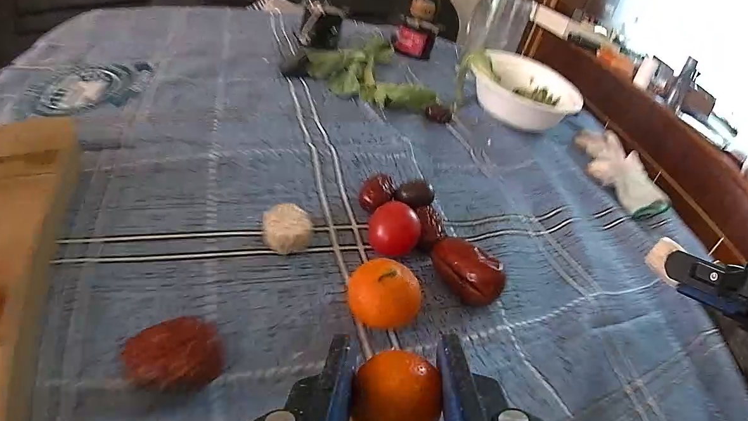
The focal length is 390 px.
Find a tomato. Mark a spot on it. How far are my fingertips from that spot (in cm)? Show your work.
Where the fingertips would meet: at (395, 345), depth ≈ 13.1 cm
Tomato: at (395, 229), depth ≈ 21.7 cm
Forward = object depth − fingertip depth = 21.7 − 13.1 = 8.6 cm
Right of the fingertips ≈ 0.0 cm
Down from the fingertips ≈ -4.3 cm
Straight-line distance = √(forward² + right² + down²) = √(8.6² + 0.0² + (-4.3)²) = 9.6 cm
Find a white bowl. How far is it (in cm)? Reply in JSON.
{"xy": [527, 116], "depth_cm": 41.2}
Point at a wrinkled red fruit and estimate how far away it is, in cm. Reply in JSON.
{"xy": [173, 354], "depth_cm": 12.6}
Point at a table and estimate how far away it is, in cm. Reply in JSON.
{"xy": [197, 148], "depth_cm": 24.8}
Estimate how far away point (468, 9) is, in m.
1.42
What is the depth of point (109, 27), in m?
0.38
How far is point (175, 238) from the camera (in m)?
0.19
